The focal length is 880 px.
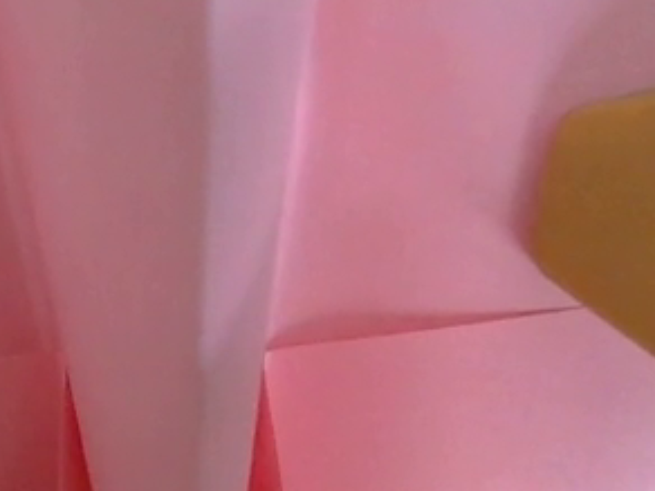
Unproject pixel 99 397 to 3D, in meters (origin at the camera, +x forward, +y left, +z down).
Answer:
(0.076, 0.020, 0.014)

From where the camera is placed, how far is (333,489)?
8.8 cm

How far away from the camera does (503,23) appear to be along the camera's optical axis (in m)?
0.080

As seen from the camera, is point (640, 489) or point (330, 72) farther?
point (640, 489)

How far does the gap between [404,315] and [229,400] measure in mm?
20

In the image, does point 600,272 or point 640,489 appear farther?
point 640,489

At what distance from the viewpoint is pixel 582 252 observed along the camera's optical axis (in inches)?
3.18

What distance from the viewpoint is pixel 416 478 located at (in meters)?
0.090

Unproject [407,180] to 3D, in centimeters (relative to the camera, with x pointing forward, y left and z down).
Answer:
(8.3, -0.7, -0.6)

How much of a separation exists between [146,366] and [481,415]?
0.036 m

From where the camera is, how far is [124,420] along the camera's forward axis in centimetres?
7.5

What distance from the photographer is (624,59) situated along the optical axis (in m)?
0.087

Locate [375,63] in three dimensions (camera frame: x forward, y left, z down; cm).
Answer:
(7.8, -0.4, -1.6)

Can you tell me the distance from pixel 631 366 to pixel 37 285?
61 millimetres

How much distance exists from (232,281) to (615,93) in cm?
4.0

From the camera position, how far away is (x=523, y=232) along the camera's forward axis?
0.088 m

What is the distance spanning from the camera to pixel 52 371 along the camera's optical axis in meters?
0.083

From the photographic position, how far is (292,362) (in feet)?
0.276

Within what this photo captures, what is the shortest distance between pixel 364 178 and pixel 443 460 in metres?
0.031
